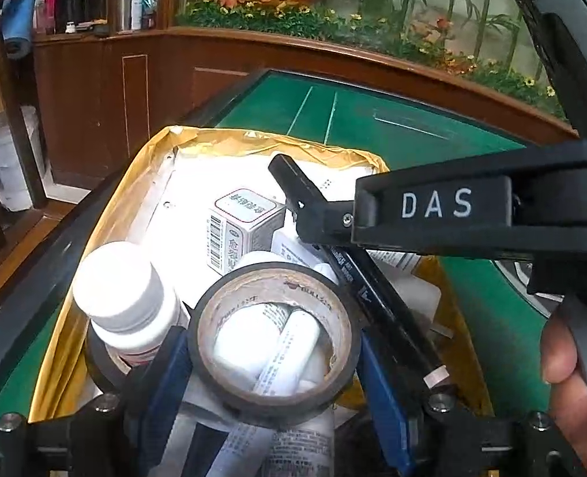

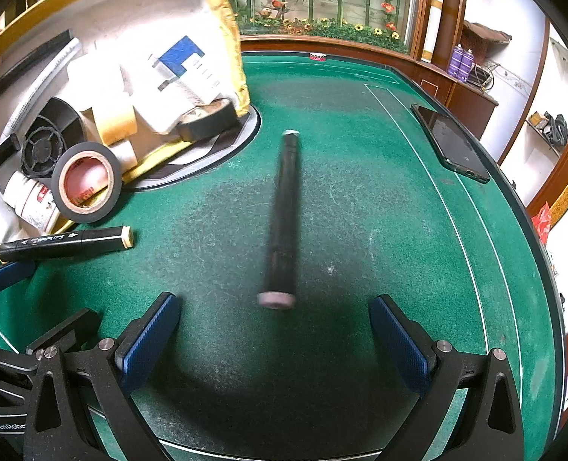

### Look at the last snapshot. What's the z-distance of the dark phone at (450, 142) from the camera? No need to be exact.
About 223 millimeters.

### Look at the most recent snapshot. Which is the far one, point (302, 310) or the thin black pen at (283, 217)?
Farther: the thin black pen at (283, 217)

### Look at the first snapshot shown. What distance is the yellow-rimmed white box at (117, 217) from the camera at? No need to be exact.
I'd estimate 176 millimeters.

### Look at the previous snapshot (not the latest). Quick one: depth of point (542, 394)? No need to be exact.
172 millimeters, roughly.

